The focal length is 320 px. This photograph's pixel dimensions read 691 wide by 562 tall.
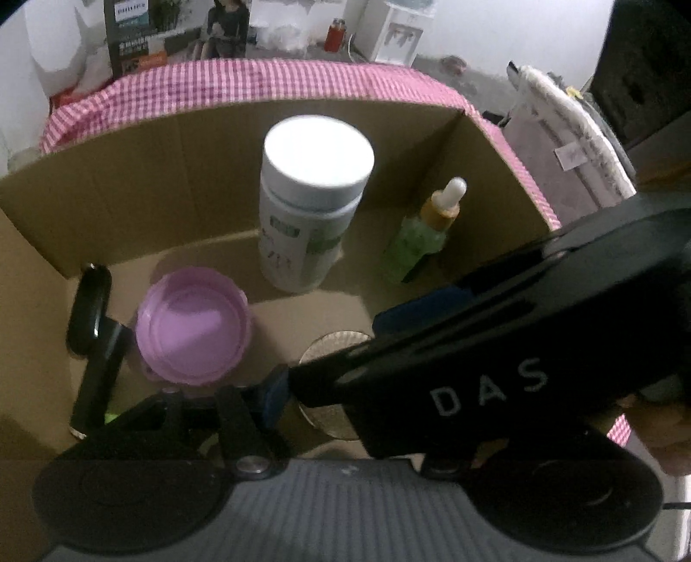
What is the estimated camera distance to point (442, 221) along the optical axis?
183 millimetres

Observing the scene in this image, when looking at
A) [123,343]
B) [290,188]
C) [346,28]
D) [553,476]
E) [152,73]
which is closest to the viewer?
[553,476]

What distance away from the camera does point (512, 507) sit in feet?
0.141

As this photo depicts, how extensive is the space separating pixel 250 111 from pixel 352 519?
0.169 meters

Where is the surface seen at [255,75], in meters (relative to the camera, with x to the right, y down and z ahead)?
(-0.105, -0.243, 0.290)

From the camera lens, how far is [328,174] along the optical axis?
0.130 metres

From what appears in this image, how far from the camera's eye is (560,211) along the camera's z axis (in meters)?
0.556

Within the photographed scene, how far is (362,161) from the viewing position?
138mm

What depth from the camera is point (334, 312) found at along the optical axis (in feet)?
0.714

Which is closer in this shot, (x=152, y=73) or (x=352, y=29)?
(x=152, y=73)

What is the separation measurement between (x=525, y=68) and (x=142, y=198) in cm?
75.4

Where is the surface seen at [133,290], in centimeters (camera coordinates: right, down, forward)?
(-14.9, -0.1, 18.7)

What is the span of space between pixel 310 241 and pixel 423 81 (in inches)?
15.60

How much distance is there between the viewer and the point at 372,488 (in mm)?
53

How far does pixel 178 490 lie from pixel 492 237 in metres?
0.211

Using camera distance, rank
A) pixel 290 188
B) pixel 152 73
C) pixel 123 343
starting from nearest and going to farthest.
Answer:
pixel 290 188
pixel 123 343
pixel 152 73

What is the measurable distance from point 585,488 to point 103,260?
268 mm

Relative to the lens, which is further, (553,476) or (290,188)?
(290,188)

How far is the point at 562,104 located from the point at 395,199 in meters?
0.526

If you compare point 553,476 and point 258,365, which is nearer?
point 553,476

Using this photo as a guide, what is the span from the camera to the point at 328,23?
120.9cm

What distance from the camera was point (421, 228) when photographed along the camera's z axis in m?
0.193

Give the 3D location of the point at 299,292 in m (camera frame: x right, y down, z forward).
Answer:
(-0.033, 0.000, 0.214)
